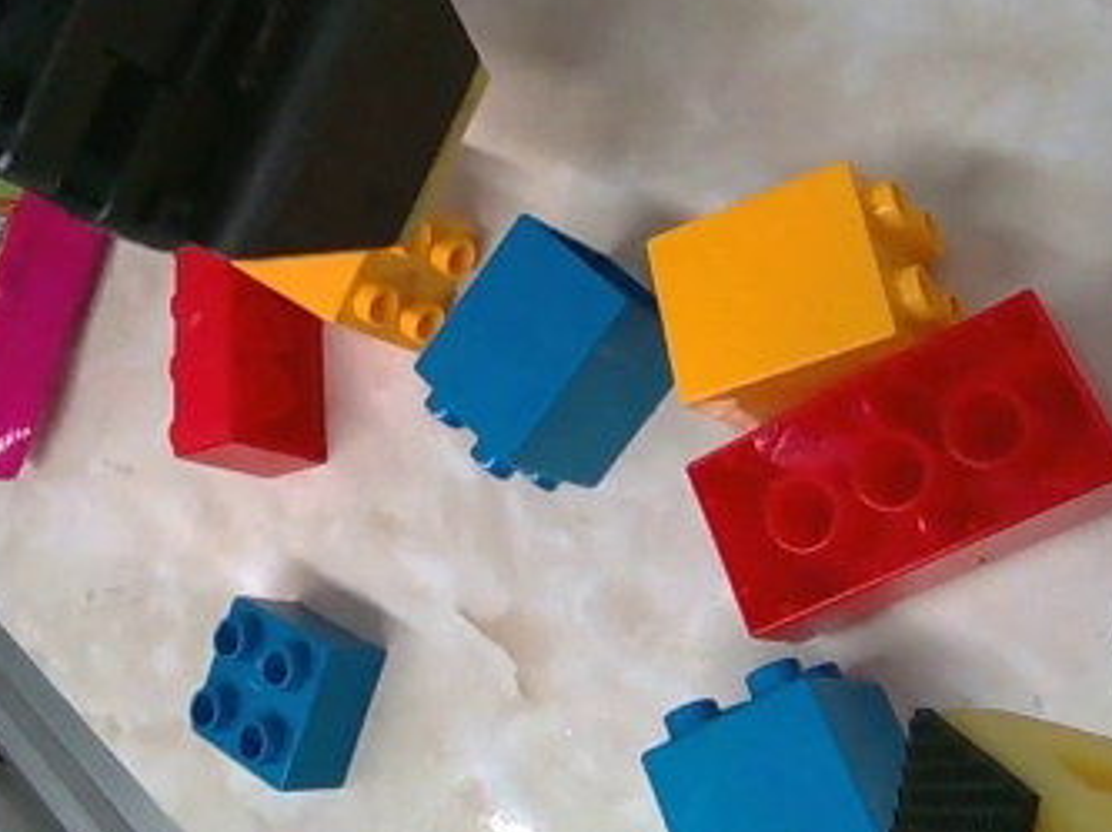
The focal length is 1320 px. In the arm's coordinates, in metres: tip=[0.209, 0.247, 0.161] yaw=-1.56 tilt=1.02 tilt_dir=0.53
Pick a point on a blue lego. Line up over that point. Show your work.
Blue lego: pixel (779, 786)
Where the gripper would land: (1035, 788)
Error right in the image ~ -0.027 m
Error up in the image ~ 0.001 m
Image right, in the arm's axes = (cos(yaw), sin(yaw)) = (cos(-1.56), sin(-1.56)) = (0.011, -1.000)
Image up, in the arm's axes = (-sin(yaw), cos(yaw)) = (1.000, 0.011)
Move = error right * image right + error up * image up = -0.027 * (0.011, -1.000) + 0.001 * (1.000, 0.011) = (0.001, 0.027) m
Goal = tip + move = (0.209, 0.247) + (0.001, 0.027) = (0.210, 0.274) m
Distance to move = sqrt(0.001**2 + 0.027**2) = 0.027 m
Lined up to begin with (within 0.02 m)? 0.027 >= 0.02, so no
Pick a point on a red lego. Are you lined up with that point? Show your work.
Red lego: pixel (883, 486)
Where the gripper would land: (1035, 788)
Error right in the image ~ -0.009 m
Error up in the image ~ 0.045 m
Image right, in the arm's axes = (cos(yaw), sin(yaw)) = (cos(-1.56), sin(-1.56)) = (0.011, -1.000)
Image up, in the arm's axes = (-sin(yaw), cos(yaw)) = (1.000, 0.011)
Move = error right * image right + error up * image up = -0.009 * (0.011, -1.000) + 0.045 * (1.000, 0.011) = (0.045, 0.009) m
Goal = tip + move = (0.209, 0.247) + (0.045, 0.009) = (0.254, 0.256) m
Distance to move = sqrt(0.045**2 + 0.009**2) = 0.046 m
Lined up (within 0.02 m)? 0.046 >= 0.02, so no
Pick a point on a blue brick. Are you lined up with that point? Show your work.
Blue brick: pixel (549, 359)
Where the gripper would land: (1035, 788)
Error right in the image ~ -0.063 m
Error up in the image ~ 0.076 m
Image right, in the arm's axes = (cos(yaw), sin(yaw)) = (cos(-1.56), sin(-1.56)) = (0.011, -1.000)
Image up, in the arm's axes = (-sin(yaw), cos(yaw)) = (1.000, 0.011)
Move = error right * image right + error up * image up = -0.063 * (0.011, -1.000) + 0.076 * (1.000, 0.011) = (0.075, 0.064) m
Goal = tip + move = (0.209, 0.247) + (0.075, 0.064) = (0.284, 0.311) m
Distance to move = sqrt(0.075**2 + 0.064**2) = 0.099 m
Lined up (within 0.02 m)? 0.099 >= 0.02, so no
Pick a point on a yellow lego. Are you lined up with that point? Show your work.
Yellow lego: pixel (793, 285)
Where the gripper would land: (1035, 788)
Error right in the image ~ -0.015 m
Error up in the image ~ 0.078 m
Image right, in the arm's axes = (cos(yaw), sin(yaw)) = (cos(-1.56), sin(-1.56)) = (0.011, -1.000)
Image up, in the arm's axes = (-sin(yaw), cos(yaw)) = (1.000, 0.011)
Move = error right * image right + error up * image up = -0.015 * (0.011, -1.000) + 0.078 * (1.000, 0.011) = (0.078, 0.016) m
Goal = tip + move = (0.209, 0.247) + (0.078, 0.016) = (0.287, 0.263) m
Distance to move = sqrt(0.078**2 + 0.016**2) = 0.080 m
Lined up (within 0.02 m)? 0.080 >= 0.02, so no
